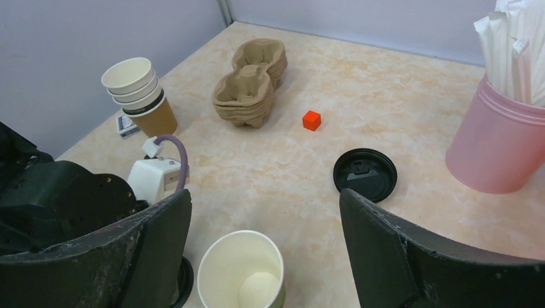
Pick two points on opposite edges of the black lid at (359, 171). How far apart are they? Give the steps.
Physical size ≈ 9.2 cm
Edge pixels: (335, 164), (395, 182)
Size in pixels = √((395 − 335)² + (182 − 164)²) = 63 px
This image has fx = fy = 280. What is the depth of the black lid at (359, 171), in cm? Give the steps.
Distance from the camera = focal length × physical size / size in pixels = 280 × 9.2 / 63 = 40.9 cm
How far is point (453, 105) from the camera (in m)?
0.505
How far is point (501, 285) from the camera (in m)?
0.048
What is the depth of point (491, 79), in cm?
30.5
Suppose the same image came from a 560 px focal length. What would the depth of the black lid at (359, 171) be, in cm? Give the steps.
Distance from the camera = focal length × physical size / size in pixels = 560 × 9.2 / 63 = 81.8 cm
